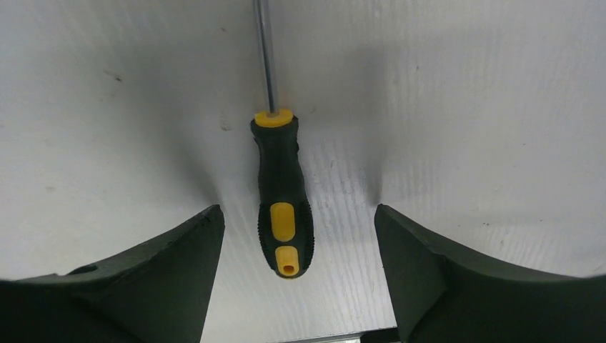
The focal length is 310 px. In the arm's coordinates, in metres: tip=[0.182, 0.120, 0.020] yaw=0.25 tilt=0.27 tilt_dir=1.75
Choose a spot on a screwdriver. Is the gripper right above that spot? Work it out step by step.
Screwdriver: at (284, 210)
Where the gripper would land: (300, 211)
Gap right in the image ≈ -0.006 m
Gap up in the image ≈ 0.011 m
Image right, in the arm's axes = (cos(yaw), sin(yaw)) = (cos(0.25), sin(0.25)) = (0.969, 0.247)
Image up, in the arm's axes = (-sin(yaw), cos(yaw)) = (-0.247, 0.969)
Move = gap right × image right + gap up × image up = -0.006 × (0.969, 0.247) + 0.011 × (-0.247, 0.969) = (-0.009, 0.009) m
Goal = tip + move = (0.182, 0.120) + (-0.009, 0.009) = (0.173, 0.129) m
Length of the move = √((-0.009)² + 0.009²) = 0.013 m
Lined up (within 0.02 m)? 0.013 < 0.02, so yes
